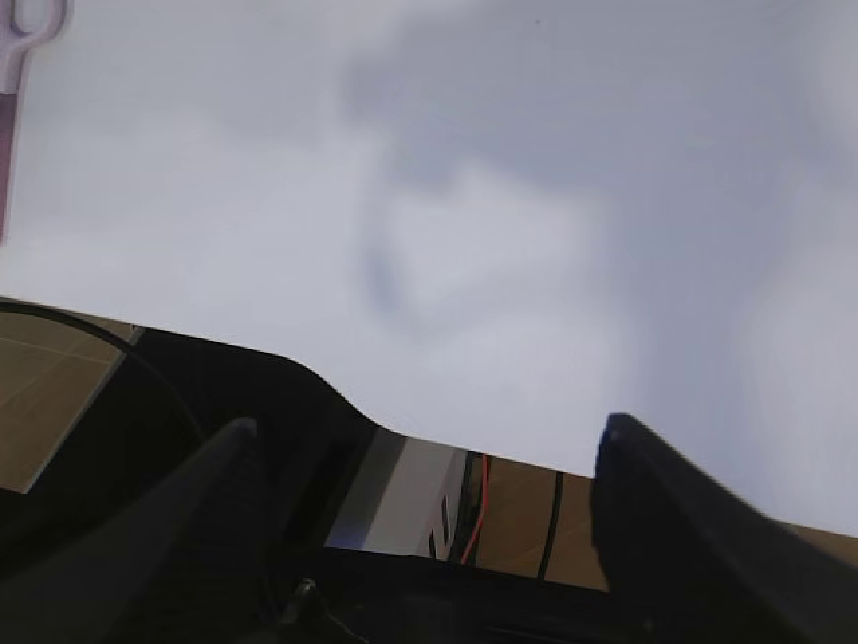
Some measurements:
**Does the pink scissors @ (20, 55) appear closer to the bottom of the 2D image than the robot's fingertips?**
no

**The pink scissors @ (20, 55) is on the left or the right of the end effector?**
left

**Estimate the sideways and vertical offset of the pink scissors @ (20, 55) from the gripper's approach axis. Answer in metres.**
0.157 m left / 0.052 m up

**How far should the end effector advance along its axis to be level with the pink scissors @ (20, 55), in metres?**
0.184 m

